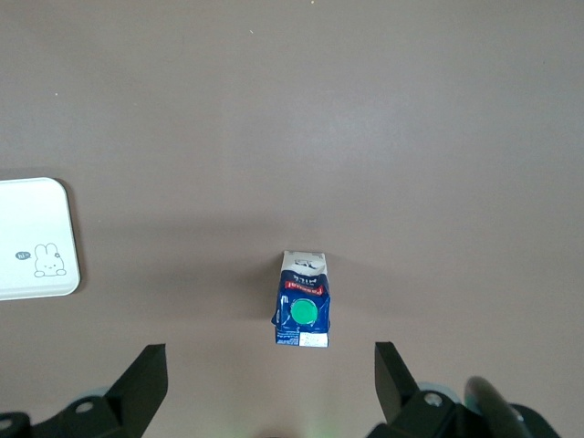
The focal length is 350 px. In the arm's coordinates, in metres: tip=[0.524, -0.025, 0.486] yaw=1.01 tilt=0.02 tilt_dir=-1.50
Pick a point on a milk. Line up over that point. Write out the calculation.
Milk: at (303, 311)
Where the gripper would land: (290, 218)
Offset right in the picture ≈ 0.018 m
Offset up in the picture ≈ -0.095 m
Picture right, in the arm's axes = (cos(yaw), sin(yaw)) = (cos(1.01), sin(1.01)) = (0.532, 0.847)
Picture up, in the arm's axes = (-sin(yaw), cos(yaw)) = (-0.847, 0.532)
Move = offset right × picture right + offset up × picture up = 0.018 × (0.532, 0.847) + (-0.095) × (-0.847, 0.532) = (0.090, -0.035) m
Goal = tip + move = (0.524, -0.025) + (0.090, -0.035) = (0.614, -0.060) m
Distance to move = √(0.090² + (-0.035)²) = 0.097 m
Lined up already (within 0.02 m)? 0.097 ≥ 0.02, so no
